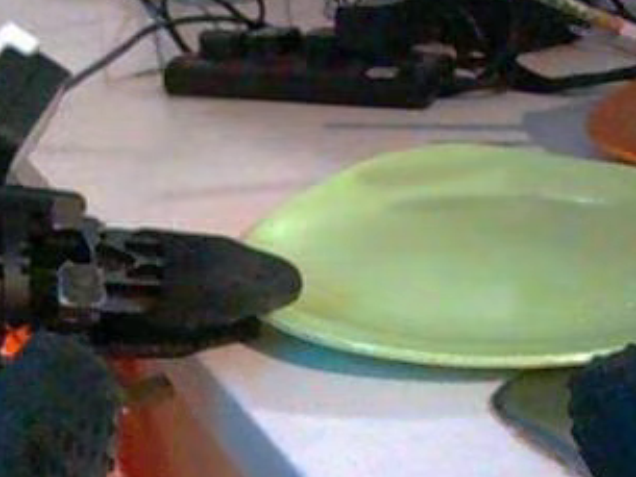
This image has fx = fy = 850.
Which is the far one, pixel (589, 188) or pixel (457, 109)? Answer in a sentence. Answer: Pixel (457, 109) is deeper.
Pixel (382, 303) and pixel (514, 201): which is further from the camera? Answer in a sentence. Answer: Pixel (514, 201), it's more distant.
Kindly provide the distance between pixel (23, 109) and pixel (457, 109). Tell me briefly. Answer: About 38.1 centimetres.
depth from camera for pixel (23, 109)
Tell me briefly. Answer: 28.0 centimetres, roughly.
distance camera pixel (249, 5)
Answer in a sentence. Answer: That's 83.8 centimetres.
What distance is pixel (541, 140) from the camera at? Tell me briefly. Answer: Estimated at 51.3 centimetres.
